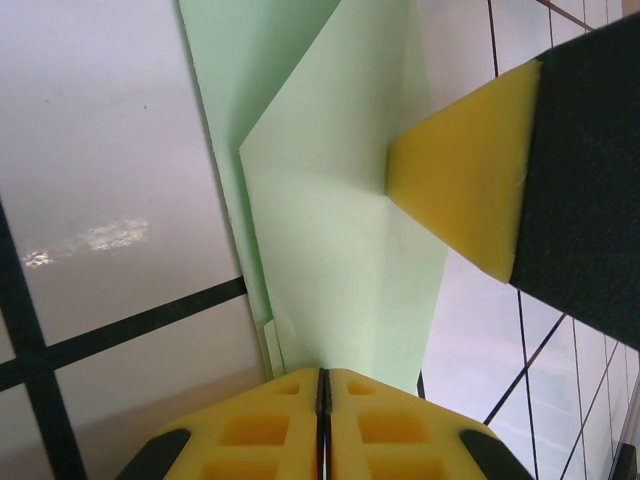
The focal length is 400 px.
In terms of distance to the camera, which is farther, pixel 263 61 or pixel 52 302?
pixel 263 61

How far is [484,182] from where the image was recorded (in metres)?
0.067

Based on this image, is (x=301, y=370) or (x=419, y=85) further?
(x=419, y=85)

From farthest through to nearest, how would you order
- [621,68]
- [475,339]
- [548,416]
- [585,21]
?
[585,21], [548,416], [475,339], [621,68]

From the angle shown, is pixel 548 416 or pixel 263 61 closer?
pixel 263 61

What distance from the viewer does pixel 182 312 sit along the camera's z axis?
7.7cm

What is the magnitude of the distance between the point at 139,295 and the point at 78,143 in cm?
2.8

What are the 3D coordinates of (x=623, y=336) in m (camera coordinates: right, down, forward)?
(0.046, 0.014, 0.059)

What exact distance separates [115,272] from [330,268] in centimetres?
5.2

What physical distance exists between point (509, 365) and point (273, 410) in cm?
16.6

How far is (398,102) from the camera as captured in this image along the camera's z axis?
0.413 feet

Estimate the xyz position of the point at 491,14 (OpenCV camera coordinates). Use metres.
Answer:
(0.082, -0.107, 0.184)

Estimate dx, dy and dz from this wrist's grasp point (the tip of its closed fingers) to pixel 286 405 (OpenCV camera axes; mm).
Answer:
(-7, -4, -22)

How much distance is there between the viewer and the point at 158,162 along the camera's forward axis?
7.4cm

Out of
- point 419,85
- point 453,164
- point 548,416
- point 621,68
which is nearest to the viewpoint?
point 621,68

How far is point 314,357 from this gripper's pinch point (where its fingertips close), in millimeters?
8

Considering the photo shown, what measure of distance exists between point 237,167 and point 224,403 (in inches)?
1.90

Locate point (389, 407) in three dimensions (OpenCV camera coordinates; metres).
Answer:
(0.013, 0.030, 0.072)

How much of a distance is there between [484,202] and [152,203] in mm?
60

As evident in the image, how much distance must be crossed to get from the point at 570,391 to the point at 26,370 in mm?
322

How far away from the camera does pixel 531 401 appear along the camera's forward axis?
0.219 meters

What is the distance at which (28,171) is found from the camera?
60 mm

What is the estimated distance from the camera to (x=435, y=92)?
0.481 ft

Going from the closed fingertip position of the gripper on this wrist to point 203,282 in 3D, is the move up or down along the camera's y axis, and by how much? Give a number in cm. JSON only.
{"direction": "up", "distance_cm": 2.6}

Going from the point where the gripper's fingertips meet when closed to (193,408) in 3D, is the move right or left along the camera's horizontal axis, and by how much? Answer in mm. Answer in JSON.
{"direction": "left", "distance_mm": 26}

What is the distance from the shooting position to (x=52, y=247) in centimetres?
6.2

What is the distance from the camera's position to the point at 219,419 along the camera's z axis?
0.223 ft
